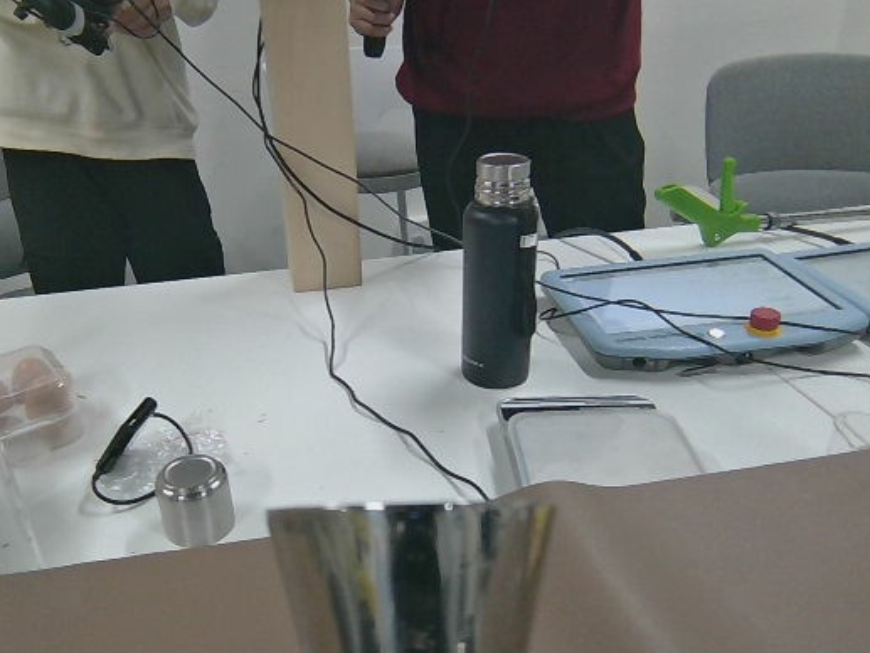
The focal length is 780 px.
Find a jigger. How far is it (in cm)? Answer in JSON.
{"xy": [411, 594], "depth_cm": 13.7}
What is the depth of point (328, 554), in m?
0.142
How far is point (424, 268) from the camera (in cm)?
109.1
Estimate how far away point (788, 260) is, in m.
0.962
